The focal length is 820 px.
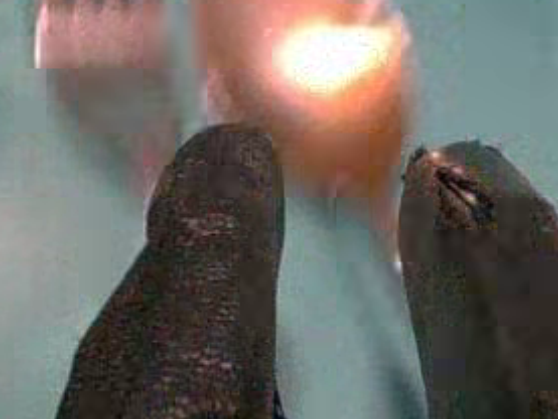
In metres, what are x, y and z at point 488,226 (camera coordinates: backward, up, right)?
(-0.079, -0.002, 0.020)

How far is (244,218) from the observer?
7.9cm

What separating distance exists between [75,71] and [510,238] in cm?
8.2

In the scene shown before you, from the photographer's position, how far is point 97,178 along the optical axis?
0.428ft

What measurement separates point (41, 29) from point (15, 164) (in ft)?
0.075

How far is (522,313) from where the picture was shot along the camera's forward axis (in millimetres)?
70

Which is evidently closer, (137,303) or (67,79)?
(137,303)

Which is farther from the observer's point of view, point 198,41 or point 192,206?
point 198,41

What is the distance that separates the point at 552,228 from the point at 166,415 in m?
0.041

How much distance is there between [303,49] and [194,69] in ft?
0.063

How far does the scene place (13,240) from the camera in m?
0.125

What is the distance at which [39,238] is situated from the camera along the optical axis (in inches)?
4.98

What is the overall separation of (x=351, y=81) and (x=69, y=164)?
0.049m

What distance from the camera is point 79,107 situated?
0.132 metres

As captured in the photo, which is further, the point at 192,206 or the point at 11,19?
the point at 11,19

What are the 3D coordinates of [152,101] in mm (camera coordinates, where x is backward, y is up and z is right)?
(-135, 18, -21)

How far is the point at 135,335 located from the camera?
67 millimetres

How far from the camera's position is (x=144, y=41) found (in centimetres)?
13.7

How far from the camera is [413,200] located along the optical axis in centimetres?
9.5

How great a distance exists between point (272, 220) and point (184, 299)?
0.020 metres

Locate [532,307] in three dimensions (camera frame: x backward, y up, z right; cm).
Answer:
(-7.0, -0.8, 2.1)
